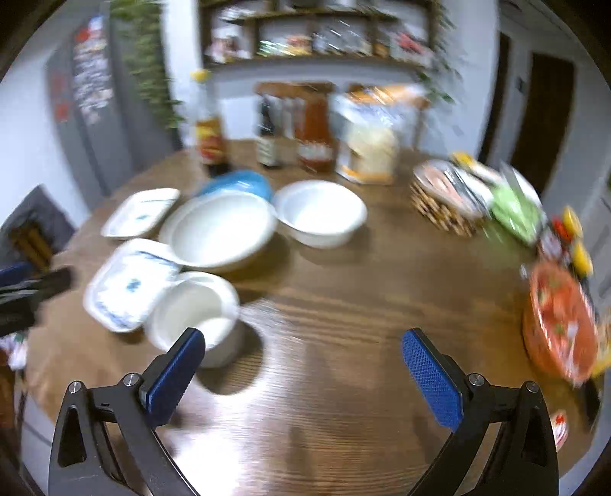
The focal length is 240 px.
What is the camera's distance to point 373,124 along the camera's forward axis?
0.365m

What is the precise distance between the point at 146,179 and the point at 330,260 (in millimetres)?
559

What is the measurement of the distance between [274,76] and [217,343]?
4.868ft

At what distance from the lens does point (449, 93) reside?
3.038 feet

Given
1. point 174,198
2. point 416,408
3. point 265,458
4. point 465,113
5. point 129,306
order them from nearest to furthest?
point 265,458
point 416,408
point 129,306
point 174,198
point 465,113

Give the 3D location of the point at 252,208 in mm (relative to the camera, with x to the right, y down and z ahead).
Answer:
(-70, -72, 313)

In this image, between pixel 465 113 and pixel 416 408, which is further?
pixel 465 113

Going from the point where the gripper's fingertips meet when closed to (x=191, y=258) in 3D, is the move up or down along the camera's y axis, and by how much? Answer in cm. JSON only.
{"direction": "up", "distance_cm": 4.0}

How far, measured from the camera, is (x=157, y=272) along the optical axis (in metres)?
0.292

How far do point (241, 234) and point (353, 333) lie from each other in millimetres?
199

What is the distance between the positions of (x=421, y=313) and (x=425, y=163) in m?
0.472

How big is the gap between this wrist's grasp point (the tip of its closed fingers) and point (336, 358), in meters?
0.111

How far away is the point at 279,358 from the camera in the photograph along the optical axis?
0.218 metres

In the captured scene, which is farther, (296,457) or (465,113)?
(465,113)

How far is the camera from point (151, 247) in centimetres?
31.8

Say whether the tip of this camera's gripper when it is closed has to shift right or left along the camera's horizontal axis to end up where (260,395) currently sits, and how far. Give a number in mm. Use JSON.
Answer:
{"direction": "left", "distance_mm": 41}

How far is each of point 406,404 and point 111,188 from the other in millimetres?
1777

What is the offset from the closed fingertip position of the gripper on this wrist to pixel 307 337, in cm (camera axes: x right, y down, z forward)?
(0.4, 4.2, 10.4)

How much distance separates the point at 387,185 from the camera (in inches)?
17.33

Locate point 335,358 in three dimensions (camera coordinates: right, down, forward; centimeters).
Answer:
(3.2, 9.6, 21.8)

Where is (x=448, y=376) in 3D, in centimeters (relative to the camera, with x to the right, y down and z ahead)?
(5.2, 4.2, 6.6)

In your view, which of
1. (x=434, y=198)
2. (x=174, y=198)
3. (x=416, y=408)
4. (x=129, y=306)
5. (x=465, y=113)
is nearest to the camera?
(x=416, y=408)

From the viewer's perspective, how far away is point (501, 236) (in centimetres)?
33.9

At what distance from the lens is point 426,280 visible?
27.8cm

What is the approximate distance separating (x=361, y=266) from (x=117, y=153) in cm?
144.9

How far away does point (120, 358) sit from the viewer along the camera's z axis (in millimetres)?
204

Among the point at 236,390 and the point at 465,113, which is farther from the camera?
the point at 465,113
